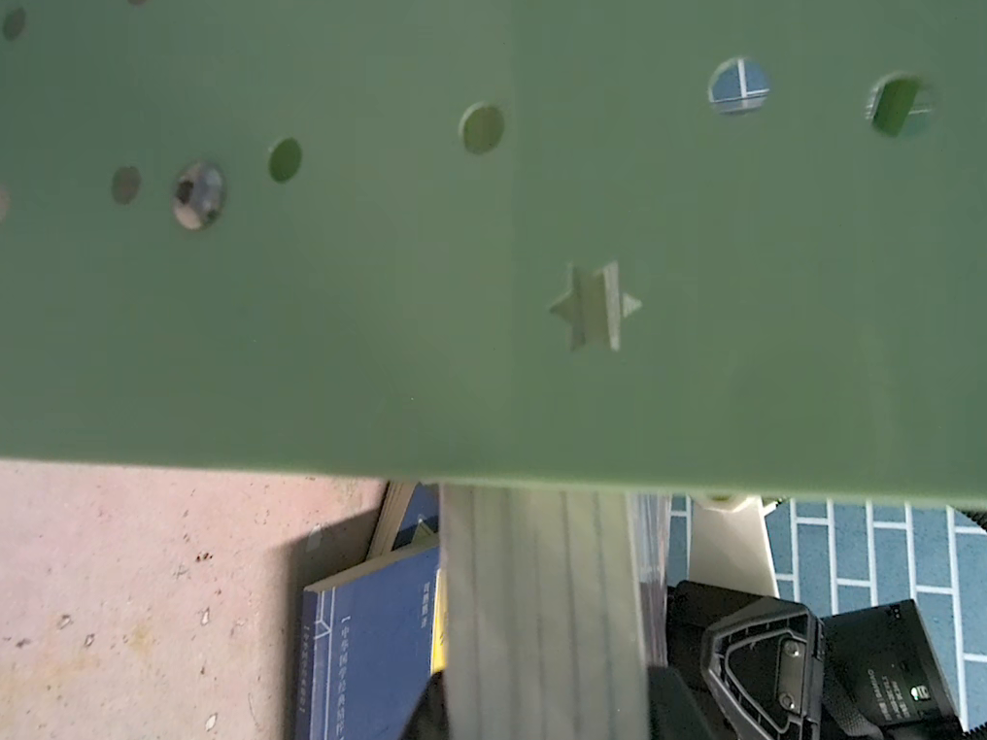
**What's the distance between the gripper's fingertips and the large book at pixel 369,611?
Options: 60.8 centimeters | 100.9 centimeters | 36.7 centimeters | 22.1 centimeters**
22.1 centimeters

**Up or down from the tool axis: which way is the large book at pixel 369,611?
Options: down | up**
down

